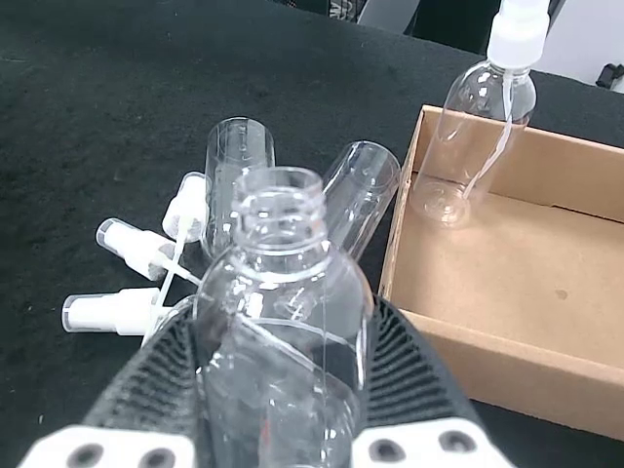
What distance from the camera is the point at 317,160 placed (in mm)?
342

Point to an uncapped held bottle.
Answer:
[280, 229]

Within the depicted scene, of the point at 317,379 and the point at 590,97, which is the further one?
the point at 590,97

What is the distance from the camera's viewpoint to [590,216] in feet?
1.04

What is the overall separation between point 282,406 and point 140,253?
0.488 feet

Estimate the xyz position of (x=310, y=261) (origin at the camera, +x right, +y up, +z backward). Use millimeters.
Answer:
(1, -10, -131)

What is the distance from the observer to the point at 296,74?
407 mm

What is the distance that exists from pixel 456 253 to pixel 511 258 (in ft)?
0.12

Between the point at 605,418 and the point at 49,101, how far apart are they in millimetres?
424

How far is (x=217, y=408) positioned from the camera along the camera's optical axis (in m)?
0.13

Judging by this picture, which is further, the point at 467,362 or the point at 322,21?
the point at 322,21

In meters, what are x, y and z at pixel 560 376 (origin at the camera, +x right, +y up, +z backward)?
(0.107, -0.063, -0.188)

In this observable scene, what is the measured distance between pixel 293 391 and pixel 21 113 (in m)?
0.34

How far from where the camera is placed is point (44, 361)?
22.9 centimetres

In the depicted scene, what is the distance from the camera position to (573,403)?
0.670 ft

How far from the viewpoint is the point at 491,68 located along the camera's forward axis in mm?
221

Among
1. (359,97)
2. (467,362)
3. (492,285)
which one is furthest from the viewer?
(359,97)

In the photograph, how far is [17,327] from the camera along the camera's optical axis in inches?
9.38
